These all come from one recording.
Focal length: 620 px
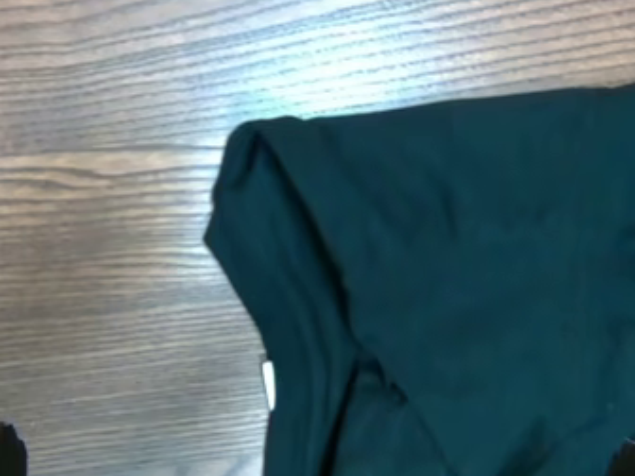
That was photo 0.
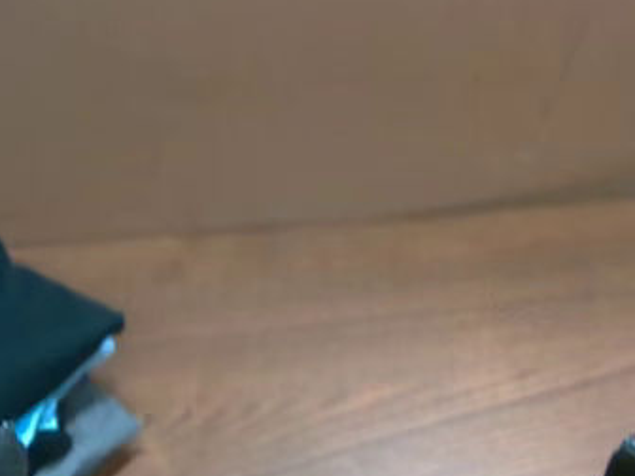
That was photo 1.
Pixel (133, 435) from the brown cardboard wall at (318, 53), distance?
~14.8 in.
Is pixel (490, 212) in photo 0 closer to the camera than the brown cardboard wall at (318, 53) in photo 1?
Yes.
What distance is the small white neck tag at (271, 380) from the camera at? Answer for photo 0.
~12.5 in.
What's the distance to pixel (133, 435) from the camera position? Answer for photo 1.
~19.2 in.
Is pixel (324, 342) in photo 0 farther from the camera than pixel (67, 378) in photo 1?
No.
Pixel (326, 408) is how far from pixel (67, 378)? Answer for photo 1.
~9.1 in.
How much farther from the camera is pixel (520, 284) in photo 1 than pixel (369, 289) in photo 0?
14.8 in.
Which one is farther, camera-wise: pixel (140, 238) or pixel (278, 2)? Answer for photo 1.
Pixel (140, 238).
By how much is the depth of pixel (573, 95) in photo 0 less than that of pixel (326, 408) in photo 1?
8.7 in.
